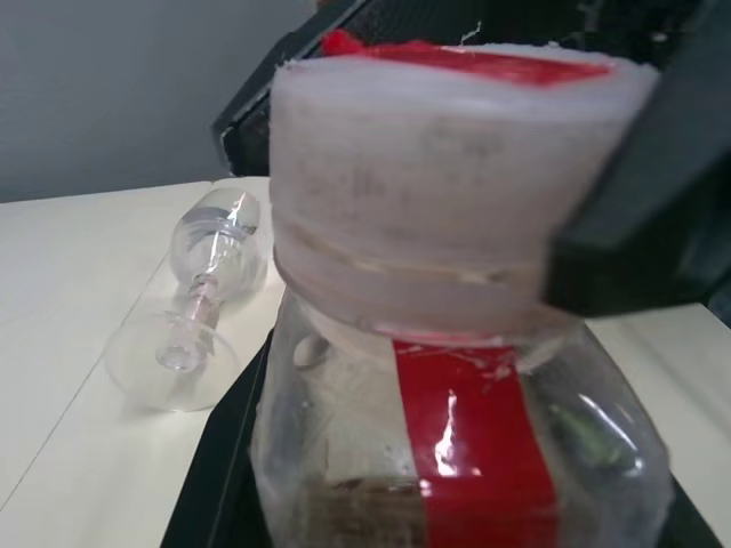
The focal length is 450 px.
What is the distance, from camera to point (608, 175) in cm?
5.8

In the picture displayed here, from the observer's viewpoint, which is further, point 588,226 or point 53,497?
point 53,497

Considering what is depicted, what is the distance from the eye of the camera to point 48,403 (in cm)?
27.2

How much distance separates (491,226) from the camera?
0.064 meters

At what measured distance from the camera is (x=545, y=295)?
0.067m

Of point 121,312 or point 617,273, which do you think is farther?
point 121,312

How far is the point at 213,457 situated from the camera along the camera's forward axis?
0.062 m

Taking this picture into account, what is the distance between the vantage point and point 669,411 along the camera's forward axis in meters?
0.226

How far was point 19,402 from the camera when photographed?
276 mm

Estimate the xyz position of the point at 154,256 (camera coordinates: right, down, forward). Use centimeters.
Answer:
(-18.6, -2.0, 39.7)

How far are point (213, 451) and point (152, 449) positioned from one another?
0.681 feet

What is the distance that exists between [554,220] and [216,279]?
31.4cm

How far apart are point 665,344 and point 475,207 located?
0.846ft

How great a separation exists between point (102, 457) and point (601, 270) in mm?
265

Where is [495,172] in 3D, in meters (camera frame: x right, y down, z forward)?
(0.017, -0.014, 0.061)

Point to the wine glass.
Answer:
(200,301)

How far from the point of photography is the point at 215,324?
0.307 metres

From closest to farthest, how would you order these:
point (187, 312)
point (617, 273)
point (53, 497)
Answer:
point (617, 273) → point (53, 497) → point (187, 312)
